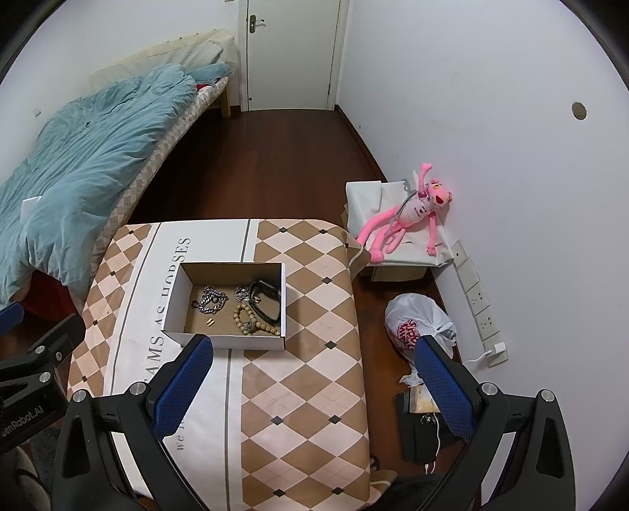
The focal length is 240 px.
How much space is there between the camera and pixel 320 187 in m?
1.33

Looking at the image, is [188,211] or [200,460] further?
[188,211]

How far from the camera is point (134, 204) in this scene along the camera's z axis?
0.61 metres

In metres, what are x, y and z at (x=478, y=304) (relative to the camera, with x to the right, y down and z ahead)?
(0.536, 0.117, 0.646)

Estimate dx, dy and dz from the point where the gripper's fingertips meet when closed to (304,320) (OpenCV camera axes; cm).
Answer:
(-1.5, 5.1, 26.8)

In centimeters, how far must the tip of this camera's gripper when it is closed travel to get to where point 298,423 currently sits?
25.6

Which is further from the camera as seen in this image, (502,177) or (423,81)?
(423,81)

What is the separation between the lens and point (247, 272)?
15.16 inches

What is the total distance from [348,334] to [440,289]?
2.164 ft

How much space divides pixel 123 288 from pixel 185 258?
0.16 metres

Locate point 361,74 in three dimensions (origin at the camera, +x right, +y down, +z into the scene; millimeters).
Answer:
(356, -1424, 1337)

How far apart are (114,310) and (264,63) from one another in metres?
2.31

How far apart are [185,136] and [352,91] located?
1.46 metres

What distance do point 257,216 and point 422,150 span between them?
0.83m

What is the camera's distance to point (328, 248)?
486 mm

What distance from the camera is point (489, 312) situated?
595mm

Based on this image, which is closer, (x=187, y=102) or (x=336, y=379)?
(x=336, y=379)

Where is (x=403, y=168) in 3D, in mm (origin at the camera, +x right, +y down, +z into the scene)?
(446, -490, 1069)

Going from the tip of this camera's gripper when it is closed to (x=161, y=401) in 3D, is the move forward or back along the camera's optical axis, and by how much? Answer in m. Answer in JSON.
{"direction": "back", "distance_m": 0.070}

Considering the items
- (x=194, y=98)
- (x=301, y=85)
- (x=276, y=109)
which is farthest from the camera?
(x=276, y=109)

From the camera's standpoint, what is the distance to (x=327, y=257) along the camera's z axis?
474 millimetres

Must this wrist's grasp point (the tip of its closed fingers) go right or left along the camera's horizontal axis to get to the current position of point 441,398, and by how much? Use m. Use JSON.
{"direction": "right", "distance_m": 0.050}

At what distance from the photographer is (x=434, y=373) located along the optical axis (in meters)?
0.08

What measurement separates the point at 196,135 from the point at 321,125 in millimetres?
1096

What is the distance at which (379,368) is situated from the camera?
77.3 centimetres

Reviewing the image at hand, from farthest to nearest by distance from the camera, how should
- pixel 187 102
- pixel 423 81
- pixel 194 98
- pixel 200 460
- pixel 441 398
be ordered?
pixel 194 98 → pixel 187 102 → pixel 423 81 → pixel 200 460 → pixel 441 398

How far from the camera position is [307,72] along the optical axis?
1727mm
